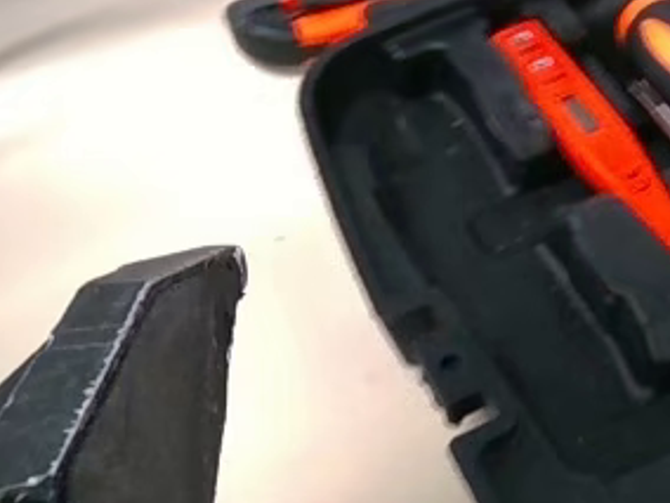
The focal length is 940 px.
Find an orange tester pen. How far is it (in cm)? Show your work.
Location: (598, 133)
Endpoints: (599, 193), (650, 159)
Apparent span = √((650 - 599)² + (193 - 159)²) = 61 px
Physical span ≈ 1.7 cm
Distance = focal length · physical span / apparent span = 940 · 1.7 / 61 = 26.2 cm
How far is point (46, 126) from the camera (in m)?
0.307
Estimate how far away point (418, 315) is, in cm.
22.4
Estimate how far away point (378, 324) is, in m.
0.224
